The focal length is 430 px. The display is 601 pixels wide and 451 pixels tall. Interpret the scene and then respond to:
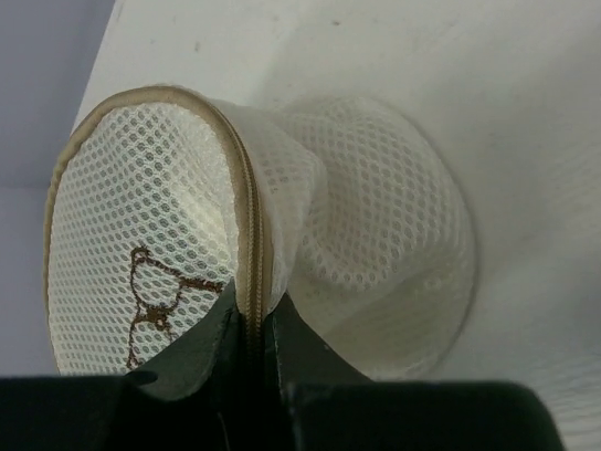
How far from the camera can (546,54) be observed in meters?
0.148

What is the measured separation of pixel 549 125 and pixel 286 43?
149mm

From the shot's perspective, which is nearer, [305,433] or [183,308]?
[305,433]

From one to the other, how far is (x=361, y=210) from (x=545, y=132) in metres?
0.069

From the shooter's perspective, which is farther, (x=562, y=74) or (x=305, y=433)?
(x=562, y=74)

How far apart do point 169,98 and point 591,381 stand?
171 millimetres

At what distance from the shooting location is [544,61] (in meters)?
0.148

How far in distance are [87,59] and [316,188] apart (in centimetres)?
50.8

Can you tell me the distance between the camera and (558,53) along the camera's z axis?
0.475ft

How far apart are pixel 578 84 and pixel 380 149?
2.66 inches

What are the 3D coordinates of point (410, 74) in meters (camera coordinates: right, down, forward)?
(0.048, -0.066, 0.187)

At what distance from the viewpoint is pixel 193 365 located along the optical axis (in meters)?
0.078

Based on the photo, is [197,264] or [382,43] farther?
[382,43]

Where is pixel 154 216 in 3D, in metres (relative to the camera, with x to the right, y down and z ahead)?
(-0.055, -0.004, 0.159)

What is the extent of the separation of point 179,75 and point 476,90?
0.247 meters

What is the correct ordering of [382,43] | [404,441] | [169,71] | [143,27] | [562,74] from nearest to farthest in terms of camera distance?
1. [404,441]
2. [562,74]
3. [382,43]
4. [169,71]
5. [143,27]

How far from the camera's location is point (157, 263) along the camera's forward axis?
0.531ft

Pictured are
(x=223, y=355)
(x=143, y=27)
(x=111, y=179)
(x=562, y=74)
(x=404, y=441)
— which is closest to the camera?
(x=404, y=441)

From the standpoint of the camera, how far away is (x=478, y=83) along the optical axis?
0.543ft

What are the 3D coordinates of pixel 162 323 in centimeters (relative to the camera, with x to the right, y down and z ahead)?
(-5.3, 3.7, 16.4)

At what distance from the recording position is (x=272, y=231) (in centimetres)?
11.7

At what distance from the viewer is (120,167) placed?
0.164 metres

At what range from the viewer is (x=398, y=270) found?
0.155 metres
